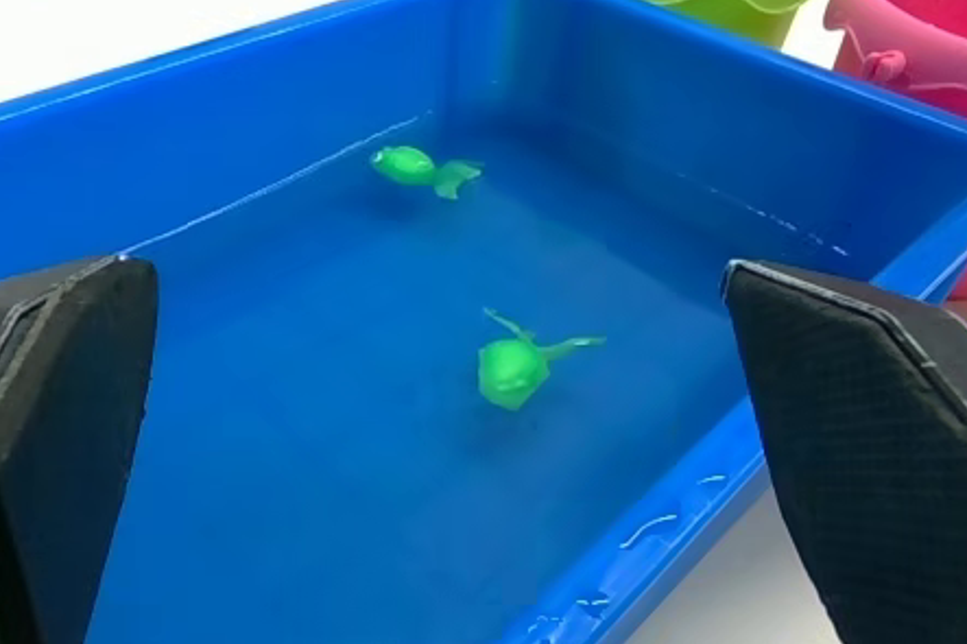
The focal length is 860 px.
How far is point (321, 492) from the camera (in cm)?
21.6
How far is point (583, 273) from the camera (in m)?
0.291
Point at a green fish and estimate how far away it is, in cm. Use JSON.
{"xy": [409, 167], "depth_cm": 32.1}
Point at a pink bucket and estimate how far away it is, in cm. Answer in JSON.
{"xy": [961, 9], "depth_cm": 32.2}
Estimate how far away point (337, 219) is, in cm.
30.5
